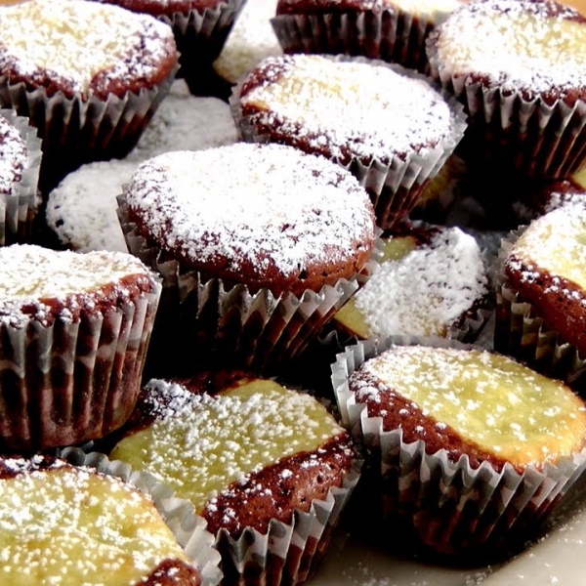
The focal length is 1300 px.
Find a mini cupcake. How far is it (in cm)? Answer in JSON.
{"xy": [248, 246], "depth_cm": 23.0}
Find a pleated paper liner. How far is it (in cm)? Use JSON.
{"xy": [374, 172], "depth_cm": 26.1}
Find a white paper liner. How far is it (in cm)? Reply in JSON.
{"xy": [237, 309], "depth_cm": 23.4}
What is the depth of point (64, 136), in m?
0.275
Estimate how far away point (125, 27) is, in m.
0.282
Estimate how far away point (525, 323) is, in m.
0.244
